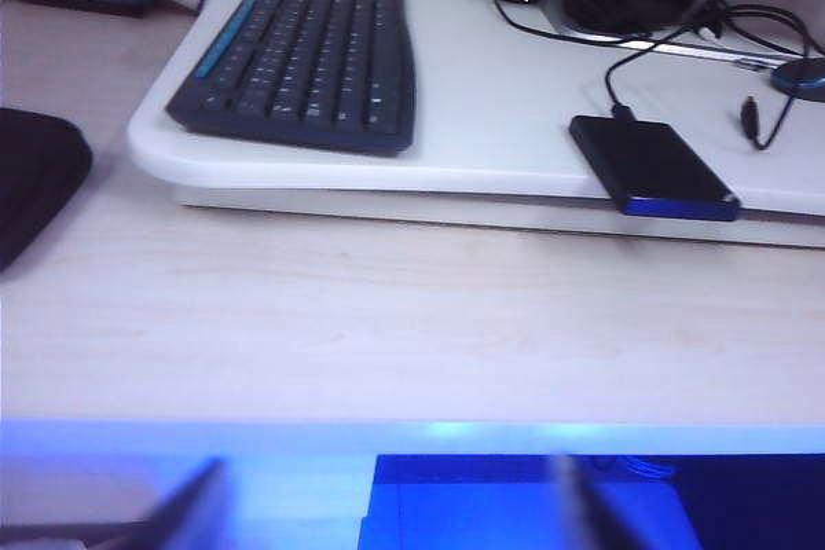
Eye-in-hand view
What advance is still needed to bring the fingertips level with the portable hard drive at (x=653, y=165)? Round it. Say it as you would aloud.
Thirty-three centimetres

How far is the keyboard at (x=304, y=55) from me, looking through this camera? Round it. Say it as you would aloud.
Forty-nine centimetres

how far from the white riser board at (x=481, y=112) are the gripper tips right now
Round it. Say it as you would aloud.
Forty-two centimetres

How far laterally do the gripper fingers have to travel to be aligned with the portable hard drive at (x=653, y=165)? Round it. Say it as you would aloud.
Right: fifteen centimetres

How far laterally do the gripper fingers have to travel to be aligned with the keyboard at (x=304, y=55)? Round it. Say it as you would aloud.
Left: eleven centimetres

